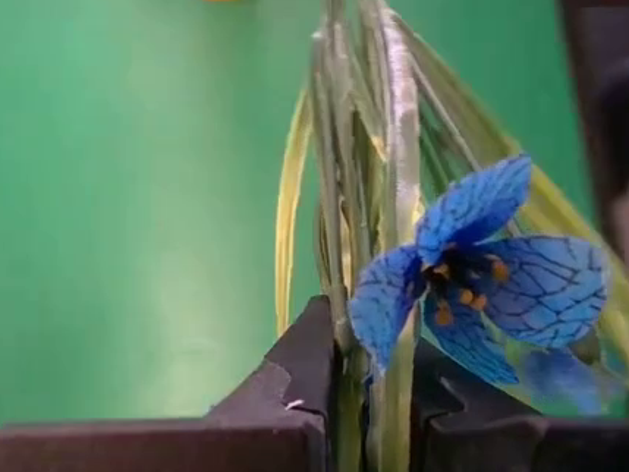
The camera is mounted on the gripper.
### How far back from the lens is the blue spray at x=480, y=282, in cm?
Close to 8.5 cm.

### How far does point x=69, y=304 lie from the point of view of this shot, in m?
0.356 m from the camera.

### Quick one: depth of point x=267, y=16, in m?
Maybe 0.406 m.

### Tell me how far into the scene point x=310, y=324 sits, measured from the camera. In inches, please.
Somewhere near 3.5 in.

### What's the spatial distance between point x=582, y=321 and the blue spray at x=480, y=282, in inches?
Estimated: 0.7 in.

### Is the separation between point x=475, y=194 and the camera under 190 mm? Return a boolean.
true

